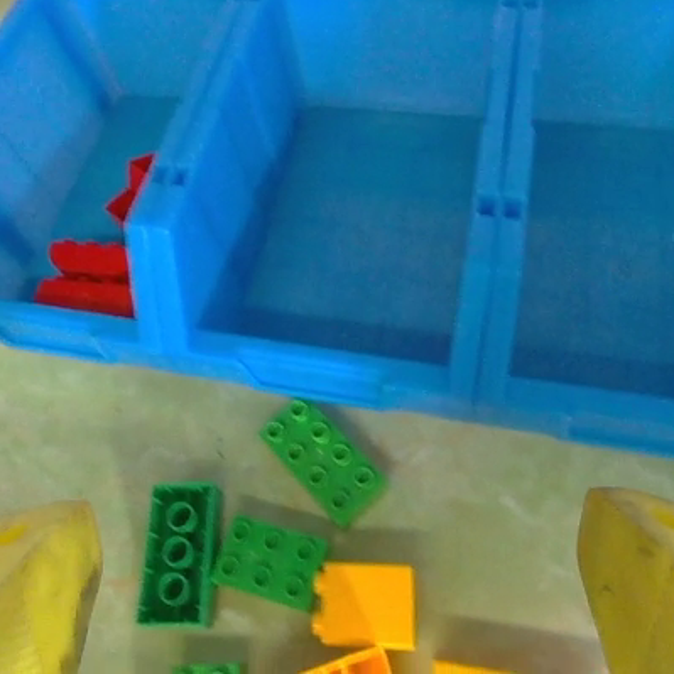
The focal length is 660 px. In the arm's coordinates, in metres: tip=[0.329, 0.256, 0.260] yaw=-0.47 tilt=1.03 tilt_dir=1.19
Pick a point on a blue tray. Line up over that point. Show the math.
Blue tray: at (548, 200)
Going straight down, the gripper lands at: (414, 645)
Offset right in the picture ≈ 0.101 m
Offset up in the picture ≈ 0.240 m
Picture right, in the arm's axes = (cos(yaw), sin(yaw)) = (cos(-0.47), sin(-0.47)) = (0.892, -0.453)
Picture up, in the arm's axes = (-sin(yaw), cos(yaw)) = (0.453, 0.892)
Move = offset right × picture right + offset up × picture up = 0.101 × (0.892, -0.453) + 0.240 × (0.453, 0.892) = (0.199, 0.168) m
New position = tip + move = (0.329, 0.256) + (0.199, 0.168) = (0.528, 0.424) m
Distance to move = √(0.199² + 0.168²) = 0.260 m
Lined up already (within 0.02 m)? 0.260 ≥ 0.02, so no
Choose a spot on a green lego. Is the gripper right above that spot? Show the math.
Green lego: at (304, 438)
Going straight down, the gripper lands at: (414, 645)
Offset right in the picture ≈ -0.048 m
Offset up in the picture ≈ 0.094 m
Picture right, in the arm's axes = (cos(yaw), sin(yaw)) = (cos(-0.47), sin(-0.47)) = (0.892, -0.453)
Picture up, in the arm's axes = (-sin(yaw), cos(yaw)) = (0.453, 0.892)
Move = offset right × picture right + offset up × picture up = -0.048 × (0.892, -0.453) + 0.094 × (0.453, 0.892) = (0.000, 0.106) m
New position = tip + move = (0.329, 0.256) + (0.000, 0.106) = (0.329, 0.362) m
Distance to move = √(0.000² + 0.106²) = 0.106 m
Lined up (within 0.02 m)? 0.106 ≥ 0.02, so no
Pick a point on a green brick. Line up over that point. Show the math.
Green brick: at (183, 517)
Going straight down, the gripper lands at: (414, 645)
Offset right in the picture ≈ -0.109 m
Offset up in the picture ≈ 0.059 m
Picture right, in the arm's axes = (cos(yaw), sin(yaw)) = (cos(-0.47), sin(-0.47)) = (0.892, -0.453)
Picture up, in the arm's axes = (-sin(yaw), cos(yaw)) = (0.453, 0.892)
Move = offset right × picture right + offset up × picture up = -0.109 × (0.892, -0.453) + 0.059 × (0.453, 0.892) = (-0.071, 0.102) m
New position = tip + move = (0.329, 0.256) + (-0.071, 0.102) = (0.258, 0.358) m
Distance to move = √((-0.071)² + 0.102²) = 0.124 m
Lined up already (within 0.02 m)? 0.124 ≥ 0.02, so no
